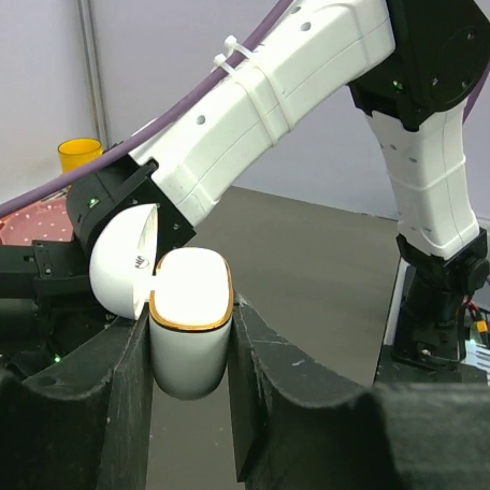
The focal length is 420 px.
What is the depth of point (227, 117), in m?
0.256
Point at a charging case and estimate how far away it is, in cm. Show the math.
Location: (188, 292)
Endpoints: (115, 216), (224, 368)
Apparent size = sqrt((224 - 115)**2 + (368 - 216)**2) = 187 px
True size ~ 5.4 cm
Depth = focal length * true size / apparent size = 420 * 5.4 / 187 = 12.1 cm
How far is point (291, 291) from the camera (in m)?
0.610
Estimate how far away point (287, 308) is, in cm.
58.1
